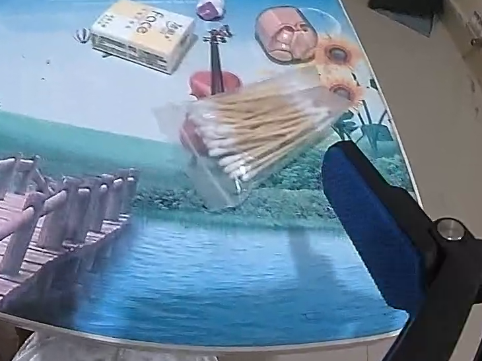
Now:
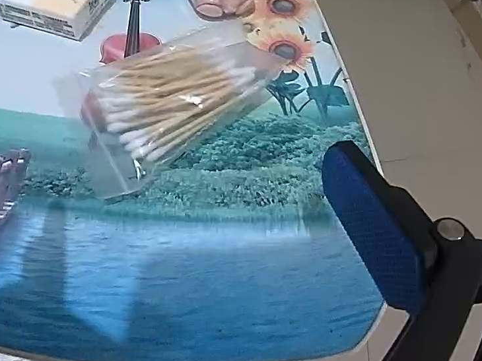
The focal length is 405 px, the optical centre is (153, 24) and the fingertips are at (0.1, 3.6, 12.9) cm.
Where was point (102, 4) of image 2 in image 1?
[187, 43]
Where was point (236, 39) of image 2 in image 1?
[312, 83]
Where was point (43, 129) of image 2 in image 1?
[145, 151]
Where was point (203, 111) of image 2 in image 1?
[288, 142]
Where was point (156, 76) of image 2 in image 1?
[248, 111]
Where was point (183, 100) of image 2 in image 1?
[272, 132]
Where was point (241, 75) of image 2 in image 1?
[318, 113]
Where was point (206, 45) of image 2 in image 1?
[287, 87]
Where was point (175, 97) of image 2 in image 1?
[265, 129]
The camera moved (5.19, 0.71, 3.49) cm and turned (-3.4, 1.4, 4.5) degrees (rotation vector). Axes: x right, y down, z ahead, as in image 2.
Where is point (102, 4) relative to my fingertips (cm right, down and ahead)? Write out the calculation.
Same point in image 1: (187, 43)
Lens distortion: small
Corrected for the turn = (187, 43) rotated by (3.4, -1.4, -4.5) degrees = (177, 17)
Shift in x = 177 - 102 = 75 px
Pixels from centre = 177 - 153 = 24 px
Depth = (focal length * move right - pixels from centre * move ahead) / shift = (405 * 5.19 - 24 * 3.49) / 75 = (2101.95 - 83.76) / 75 = 2018.19 / 75 = 26.9 cm
Right of the camera = (x - centre x) * depth / focal length = (102 - 153) * 26.9 / 405 = -3.4 cm
Down from the camera = (y - centre y) * depth / focal length = (4 - 24) * 26.9 / 405 = -1.3 cm
From the fingertips = (right, down, depth) - fingertips = (-3.4, -1.3, 26.9) - (0.1, 3.6, 12.9) = (-3.5, -4.9, 14.0) cm
If I closed now, would that point be between the fingertips? no
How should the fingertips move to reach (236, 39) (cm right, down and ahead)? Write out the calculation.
Same point in image 1: (312, 83)
Lens distortion: too large to triangulate
Depth: about 20.1 cm
Right of the camera = (x - centre x) * depth / focal length = (236 - 153) * 20.1 / 405 = 4.1 cm
Down from the camera = (y - centre y) * depth / focal length = (39 - 24) * 20.1 / 405 = 0.7 cm
From the fingertips = (right, down, depth) - fingertips = (4.1, 0.7, 20.1) - (0.1, 3.6, 12.9) = (4.0, -2.9, 7.2) cm
If I closed now, would that point be between the fingertips? no
